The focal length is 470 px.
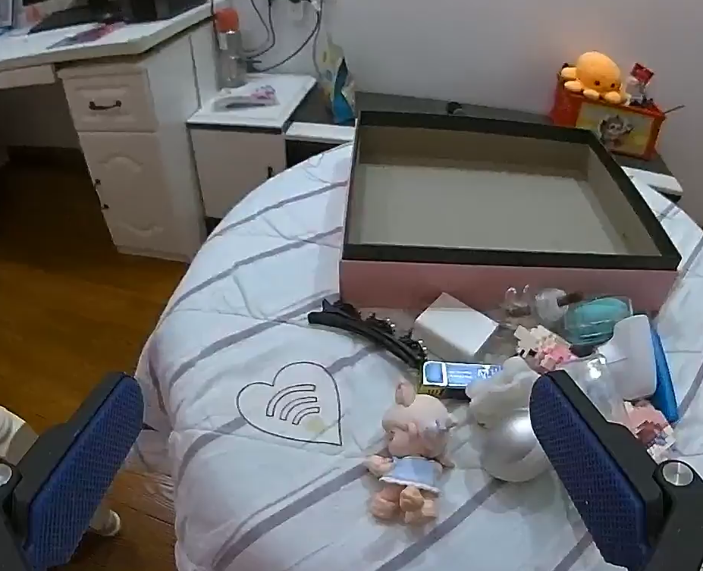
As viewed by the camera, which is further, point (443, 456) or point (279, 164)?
point (279, 164)

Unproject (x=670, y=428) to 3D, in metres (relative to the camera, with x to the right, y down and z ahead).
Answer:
(0.211, 0.100, 0.247)

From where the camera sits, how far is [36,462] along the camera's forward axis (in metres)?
0.069

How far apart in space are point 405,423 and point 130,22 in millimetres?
1337

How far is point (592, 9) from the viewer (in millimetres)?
1118

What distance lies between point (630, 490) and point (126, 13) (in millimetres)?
1446

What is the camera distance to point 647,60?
1178 millimetres

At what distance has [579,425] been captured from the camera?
0.285ft

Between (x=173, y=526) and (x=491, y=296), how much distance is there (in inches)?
34.17

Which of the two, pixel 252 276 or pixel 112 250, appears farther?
pixel 112 250

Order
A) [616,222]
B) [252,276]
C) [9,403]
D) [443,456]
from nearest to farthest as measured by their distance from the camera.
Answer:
[443,456] → [252,276] → [616,222] → [9,403]

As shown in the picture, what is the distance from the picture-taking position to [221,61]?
1323 mm

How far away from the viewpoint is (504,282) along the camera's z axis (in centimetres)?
33.2

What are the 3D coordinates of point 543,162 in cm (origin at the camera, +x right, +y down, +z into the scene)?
(22.7, -14.0, 50.3)

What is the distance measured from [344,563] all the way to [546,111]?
1.516 meters

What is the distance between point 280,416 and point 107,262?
4.549ft

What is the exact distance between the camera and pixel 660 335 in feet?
1.078

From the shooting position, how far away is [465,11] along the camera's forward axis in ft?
3.999

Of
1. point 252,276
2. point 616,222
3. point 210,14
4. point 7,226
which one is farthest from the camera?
point 7,226

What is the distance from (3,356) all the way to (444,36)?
168.3 cm

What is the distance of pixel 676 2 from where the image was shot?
1.013 metres

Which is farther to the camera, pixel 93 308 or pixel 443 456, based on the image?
pixel 93 308

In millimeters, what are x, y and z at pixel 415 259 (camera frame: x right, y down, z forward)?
(45, -18, 322)
